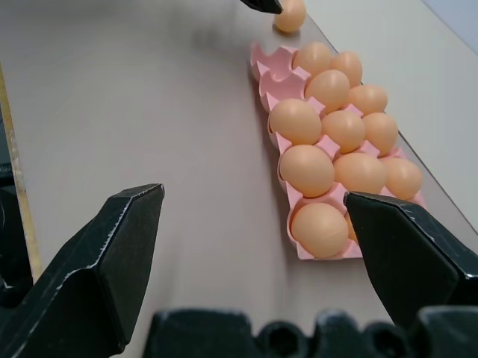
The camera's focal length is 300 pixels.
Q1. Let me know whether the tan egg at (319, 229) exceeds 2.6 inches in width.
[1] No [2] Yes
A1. 1

